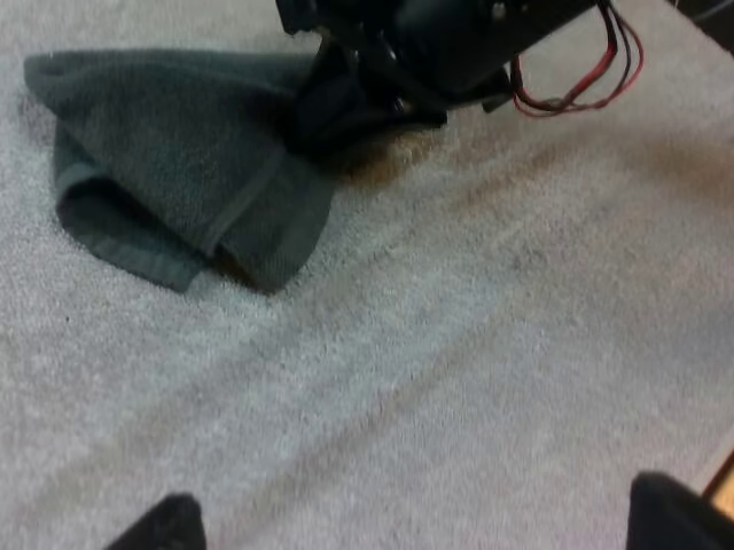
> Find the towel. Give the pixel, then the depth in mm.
(x=173, y=150), 340 millimeters
